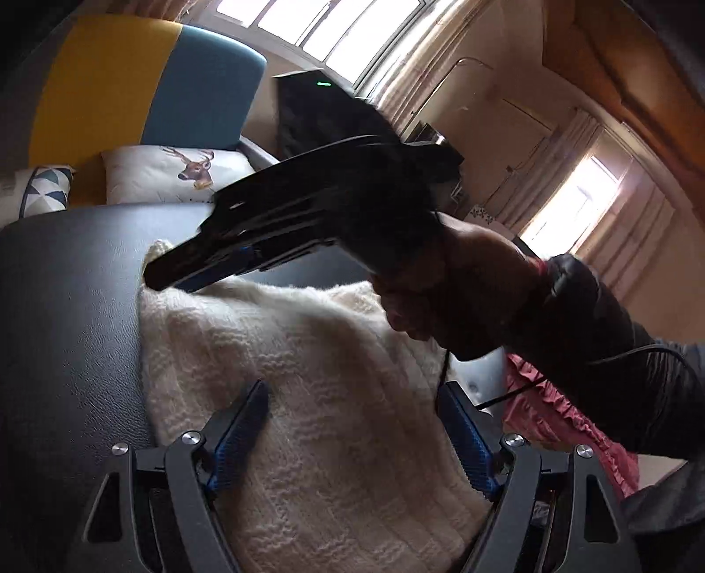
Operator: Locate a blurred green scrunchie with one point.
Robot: not visible
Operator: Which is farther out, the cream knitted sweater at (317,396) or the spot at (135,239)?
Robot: the spot at (135,239)
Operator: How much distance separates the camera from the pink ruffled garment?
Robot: ~31.4 inches
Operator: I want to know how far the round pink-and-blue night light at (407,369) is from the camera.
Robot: no round pink-and-blue night light in view
